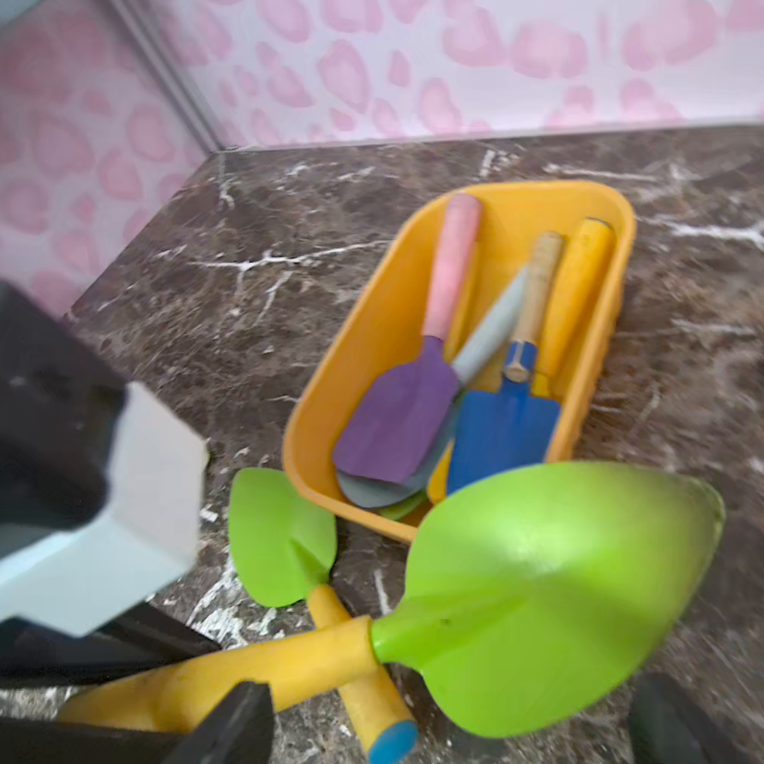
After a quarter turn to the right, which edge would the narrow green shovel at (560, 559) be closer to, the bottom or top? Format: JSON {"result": "bottom"}
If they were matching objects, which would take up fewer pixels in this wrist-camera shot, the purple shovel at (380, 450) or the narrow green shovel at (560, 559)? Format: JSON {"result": "the purple shovel"}
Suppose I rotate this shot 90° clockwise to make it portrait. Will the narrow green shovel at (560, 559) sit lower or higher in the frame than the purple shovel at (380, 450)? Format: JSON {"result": "lower"}
